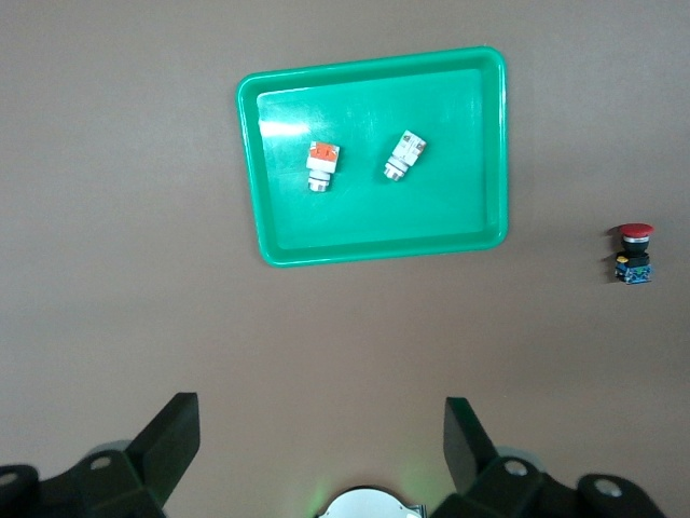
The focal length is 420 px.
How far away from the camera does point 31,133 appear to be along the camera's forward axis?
0.567m

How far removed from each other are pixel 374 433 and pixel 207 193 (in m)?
0.455

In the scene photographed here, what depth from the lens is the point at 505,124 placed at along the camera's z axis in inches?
20.63

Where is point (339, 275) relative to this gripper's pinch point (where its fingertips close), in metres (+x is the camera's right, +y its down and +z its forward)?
(-0.003, -0.045, 0.445)

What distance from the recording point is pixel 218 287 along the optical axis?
620 millimetres

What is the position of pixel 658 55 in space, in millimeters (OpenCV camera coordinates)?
(387, -260, 518)

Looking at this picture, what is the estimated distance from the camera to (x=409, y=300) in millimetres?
616

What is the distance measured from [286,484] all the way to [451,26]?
0.740m

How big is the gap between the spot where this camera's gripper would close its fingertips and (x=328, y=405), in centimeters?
53.1

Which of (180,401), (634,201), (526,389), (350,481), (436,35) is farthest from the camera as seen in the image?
(350,481)

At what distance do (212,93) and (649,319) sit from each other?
2.295 feet

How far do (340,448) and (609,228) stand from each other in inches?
20.89

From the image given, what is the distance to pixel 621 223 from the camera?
1.894 feet

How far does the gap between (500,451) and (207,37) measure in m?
0.751

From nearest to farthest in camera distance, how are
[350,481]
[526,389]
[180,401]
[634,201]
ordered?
[180,401] < [634,201] < [526,389] < [350,481]

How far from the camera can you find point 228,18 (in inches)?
20.55

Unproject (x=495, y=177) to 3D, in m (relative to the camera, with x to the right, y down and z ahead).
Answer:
(0.193, -0.113, 0.547)

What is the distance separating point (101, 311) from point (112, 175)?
21.0cm

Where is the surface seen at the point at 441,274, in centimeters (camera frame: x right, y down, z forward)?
(13.4, 1.6, 60.4)

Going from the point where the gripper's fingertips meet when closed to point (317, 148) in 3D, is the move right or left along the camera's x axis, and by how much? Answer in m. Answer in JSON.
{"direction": "left", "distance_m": 0.029}

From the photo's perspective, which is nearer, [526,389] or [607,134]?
[607,134]

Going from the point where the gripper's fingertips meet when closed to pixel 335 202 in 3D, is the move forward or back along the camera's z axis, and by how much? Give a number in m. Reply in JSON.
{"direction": "forward", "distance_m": 0.418}

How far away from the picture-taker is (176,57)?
1.759 feet

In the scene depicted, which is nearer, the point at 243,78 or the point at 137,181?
the point at 243,78

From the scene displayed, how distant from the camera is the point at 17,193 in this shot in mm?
590

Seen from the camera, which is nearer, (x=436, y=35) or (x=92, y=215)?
(x=436, y=35)

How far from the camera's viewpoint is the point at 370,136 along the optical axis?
21.90 inches
